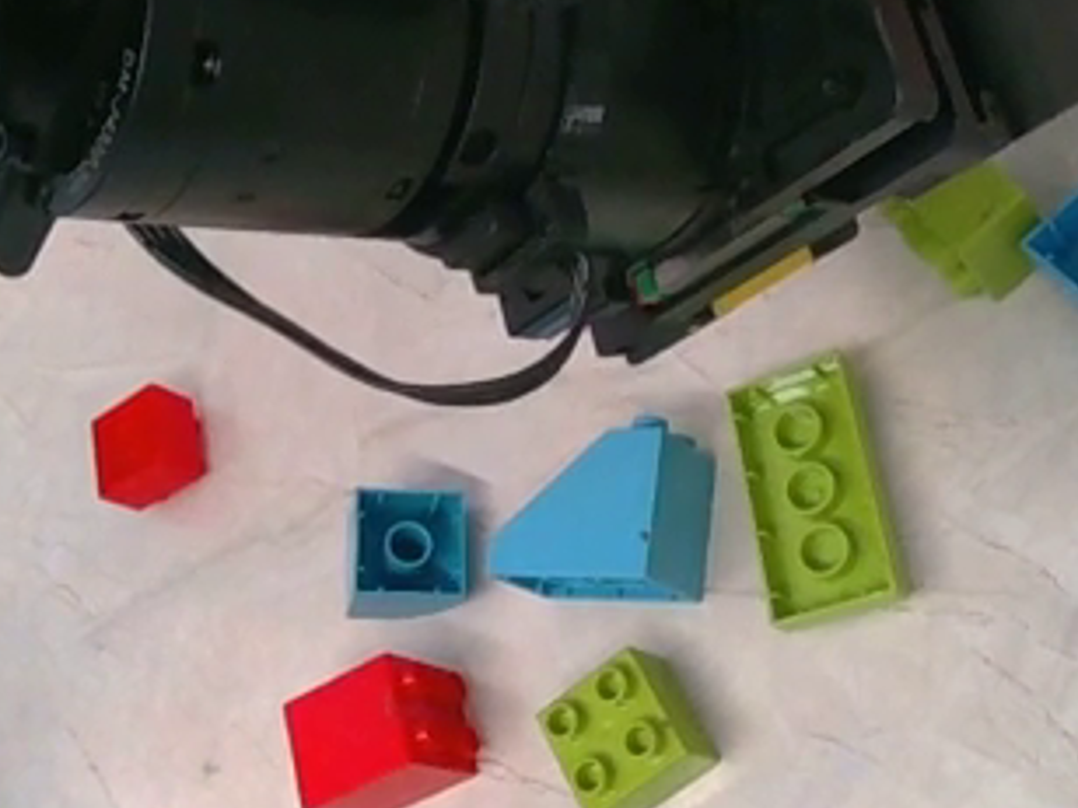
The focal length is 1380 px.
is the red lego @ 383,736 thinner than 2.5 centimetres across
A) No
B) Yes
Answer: A) No
